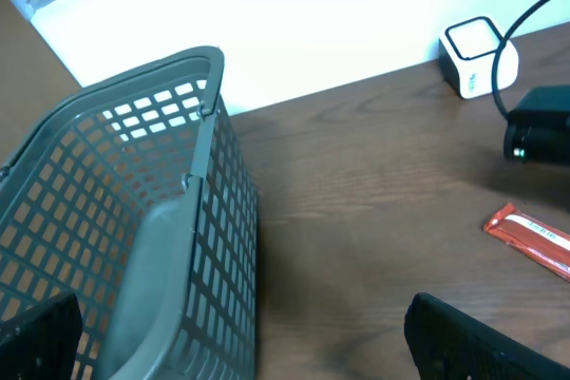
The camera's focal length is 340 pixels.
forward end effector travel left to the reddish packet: 25 centimetres
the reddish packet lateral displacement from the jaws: right 34 centimetres
